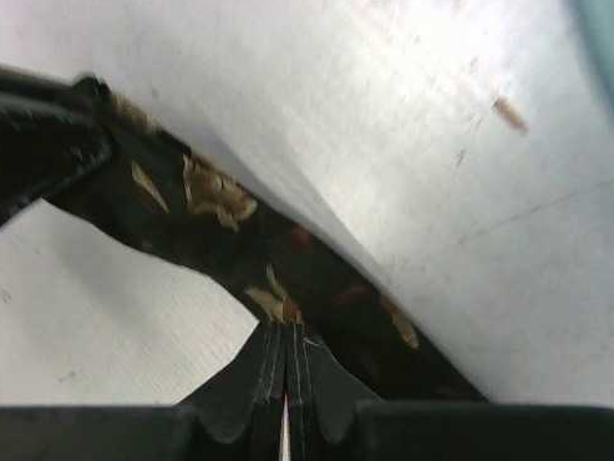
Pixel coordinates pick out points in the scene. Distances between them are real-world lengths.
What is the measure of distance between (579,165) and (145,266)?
0.16m

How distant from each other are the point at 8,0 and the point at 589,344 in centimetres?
25.4

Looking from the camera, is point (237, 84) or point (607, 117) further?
point (237, 84)

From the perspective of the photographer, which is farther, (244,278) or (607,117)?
(244,278)

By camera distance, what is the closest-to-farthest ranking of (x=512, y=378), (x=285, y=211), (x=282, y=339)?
(x=282, y=339)
(x=512, y=378)
(x=285, y=211)

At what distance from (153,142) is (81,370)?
0.14 meters

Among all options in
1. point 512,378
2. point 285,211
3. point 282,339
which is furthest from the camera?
point 285,211

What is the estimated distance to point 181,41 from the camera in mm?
178

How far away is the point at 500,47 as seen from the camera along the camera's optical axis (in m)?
0.14

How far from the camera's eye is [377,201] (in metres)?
0.16

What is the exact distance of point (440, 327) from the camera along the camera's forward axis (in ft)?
0.52

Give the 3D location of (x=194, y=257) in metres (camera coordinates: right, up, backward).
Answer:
(-0.037, -0.009, -0.161)

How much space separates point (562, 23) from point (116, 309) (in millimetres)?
188

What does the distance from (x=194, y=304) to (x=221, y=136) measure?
0.07 meters

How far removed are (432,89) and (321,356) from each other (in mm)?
88

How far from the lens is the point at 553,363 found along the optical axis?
14.6 centimetres

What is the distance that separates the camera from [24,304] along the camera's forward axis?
22.7cm

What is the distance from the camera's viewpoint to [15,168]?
0.12 m

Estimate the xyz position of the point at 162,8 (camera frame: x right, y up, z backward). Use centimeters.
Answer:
(-5.3, 8.1, -17.9)

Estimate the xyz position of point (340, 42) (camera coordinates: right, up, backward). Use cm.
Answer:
(1.1, 5.9, -15.8)

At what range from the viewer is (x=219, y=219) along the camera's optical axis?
152 millimetres

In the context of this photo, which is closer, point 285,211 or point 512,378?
point 512,378

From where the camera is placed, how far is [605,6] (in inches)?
5.19
